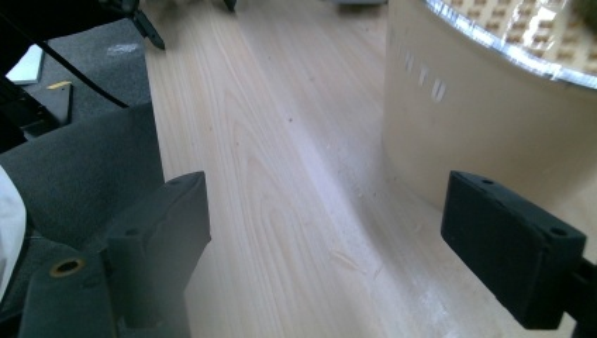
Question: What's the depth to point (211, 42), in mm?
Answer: Around 339mm.

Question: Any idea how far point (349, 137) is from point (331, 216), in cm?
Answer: Around 7.0cm.

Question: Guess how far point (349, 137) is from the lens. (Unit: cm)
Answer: Around 24.9cm.

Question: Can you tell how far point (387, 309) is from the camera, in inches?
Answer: Around 7.1in.

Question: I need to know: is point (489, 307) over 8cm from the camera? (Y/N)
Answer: Y.

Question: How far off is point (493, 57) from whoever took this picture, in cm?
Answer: Around 10.4cm.

